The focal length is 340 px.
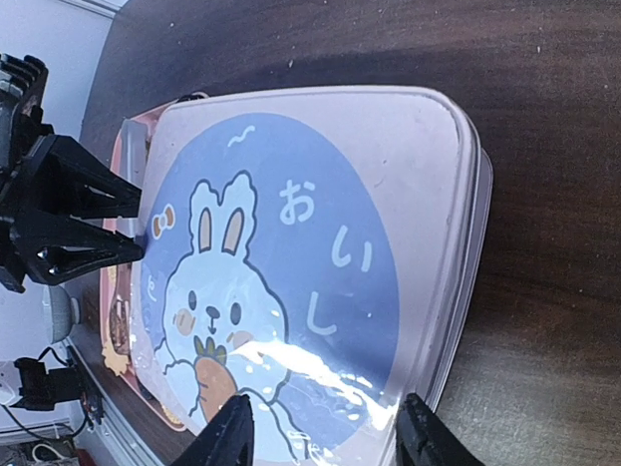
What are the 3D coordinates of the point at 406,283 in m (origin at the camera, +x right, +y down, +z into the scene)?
(0.029, 0.015, 0.099)

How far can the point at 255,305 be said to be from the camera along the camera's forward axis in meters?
0.13

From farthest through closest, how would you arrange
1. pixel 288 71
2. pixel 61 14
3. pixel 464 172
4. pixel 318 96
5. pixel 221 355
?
1. pixel 61 14
2. pixel 288 71
3. pixel 221 355
4. pixel 318 96
5. pixel 464 172

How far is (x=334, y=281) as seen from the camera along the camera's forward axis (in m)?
0.11

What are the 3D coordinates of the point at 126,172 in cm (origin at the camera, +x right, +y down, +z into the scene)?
(-17.6, -5.8, 28.7)

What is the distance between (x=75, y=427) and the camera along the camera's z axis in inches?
22.98

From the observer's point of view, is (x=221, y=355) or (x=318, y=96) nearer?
(x=318, y=96)

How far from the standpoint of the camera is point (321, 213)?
0.12 metres

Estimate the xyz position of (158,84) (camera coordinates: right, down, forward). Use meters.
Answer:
(-0.177, -0.172, 0.341)

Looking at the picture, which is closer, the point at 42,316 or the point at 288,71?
the point at 288,71

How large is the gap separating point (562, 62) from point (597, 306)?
11.3cm

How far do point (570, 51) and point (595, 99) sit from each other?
0.03 meters

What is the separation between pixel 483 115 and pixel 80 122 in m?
0.77

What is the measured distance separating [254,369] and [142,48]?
47.5 cm

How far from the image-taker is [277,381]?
0.407 ft

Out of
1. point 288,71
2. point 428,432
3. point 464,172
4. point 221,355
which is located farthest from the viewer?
point 288,71

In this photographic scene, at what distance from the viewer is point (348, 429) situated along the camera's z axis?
10.7cm

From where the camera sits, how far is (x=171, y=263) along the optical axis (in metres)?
0.17

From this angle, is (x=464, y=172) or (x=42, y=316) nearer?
(x=464, y=172)

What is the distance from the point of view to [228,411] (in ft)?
0.27

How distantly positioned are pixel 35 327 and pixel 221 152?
75.8cm

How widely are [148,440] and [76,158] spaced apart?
1.128ft

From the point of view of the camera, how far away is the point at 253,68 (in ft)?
0.79
